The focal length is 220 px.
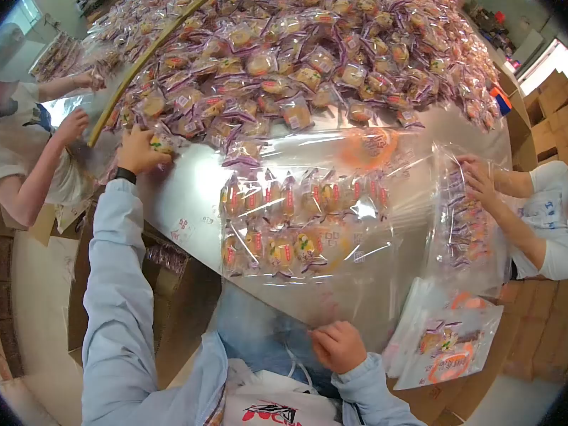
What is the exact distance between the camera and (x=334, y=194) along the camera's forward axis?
1.270 ft

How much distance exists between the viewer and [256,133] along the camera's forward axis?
1.390ft

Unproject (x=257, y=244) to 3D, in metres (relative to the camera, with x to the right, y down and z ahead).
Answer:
(-0.044, 0.053, 0.364)

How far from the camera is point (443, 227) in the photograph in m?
0.458

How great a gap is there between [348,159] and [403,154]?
14.6cm

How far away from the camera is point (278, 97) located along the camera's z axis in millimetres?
447

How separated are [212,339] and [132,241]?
280 mm

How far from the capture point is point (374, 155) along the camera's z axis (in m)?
0.467

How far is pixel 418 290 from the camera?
40.1 centimetres

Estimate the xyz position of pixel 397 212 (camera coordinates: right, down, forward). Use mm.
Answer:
(251, 0, 436)

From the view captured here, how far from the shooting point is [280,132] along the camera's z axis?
472 mm

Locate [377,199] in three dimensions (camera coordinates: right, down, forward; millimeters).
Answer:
(182, -26, 398)

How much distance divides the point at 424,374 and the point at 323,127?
2.244 ft

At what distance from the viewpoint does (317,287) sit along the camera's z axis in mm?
416

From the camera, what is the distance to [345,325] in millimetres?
353
